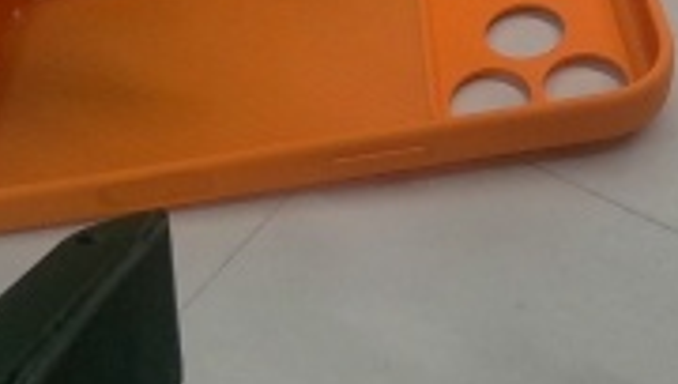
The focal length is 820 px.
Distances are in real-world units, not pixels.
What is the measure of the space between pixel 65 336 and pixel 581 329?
0.091m

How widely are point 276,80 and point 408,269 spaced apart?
0.184ft

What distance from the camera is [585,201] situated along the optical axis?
5.88 inches

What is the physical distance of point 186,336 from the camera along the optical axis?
151 mm

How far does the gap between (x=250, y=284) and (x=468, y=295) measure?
1.61 inches

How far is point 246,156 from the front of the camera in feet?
0.522

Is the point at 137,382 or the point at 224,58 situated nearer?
the point at 137,382

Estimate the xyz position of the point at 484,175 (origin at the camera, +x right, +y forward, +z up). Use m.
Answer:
(0.028, 0.158, 0.003)

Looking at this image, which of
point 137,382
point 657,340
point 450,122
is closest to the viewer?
point 137,382

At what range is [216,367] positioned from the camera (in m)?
0.146

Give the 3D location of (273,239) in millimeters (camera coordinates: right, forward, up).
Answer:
(-12, 160, -9)

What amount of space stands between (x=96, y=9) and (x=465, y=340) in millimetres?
128

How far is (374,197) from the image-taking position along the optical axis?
0.160 m

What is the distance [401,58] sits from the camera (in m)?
0.177

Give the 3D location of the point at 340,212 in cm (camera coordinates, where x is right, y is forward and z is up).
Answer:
(0.1, 16.0, -0.4)

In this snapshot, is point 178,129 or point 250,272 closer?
point 250,272

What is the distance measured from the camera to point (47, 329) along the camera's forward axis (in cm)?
7.2

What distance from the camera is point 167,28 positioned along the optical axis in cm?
19.9

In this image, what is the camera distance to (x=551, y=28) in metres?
0.174

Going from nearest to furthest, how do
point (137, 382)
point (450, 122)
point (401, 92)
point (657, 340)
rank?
1. point (137, 382)
2. point (657, 340)
3. point (450, 122)
4. point (401, 92)
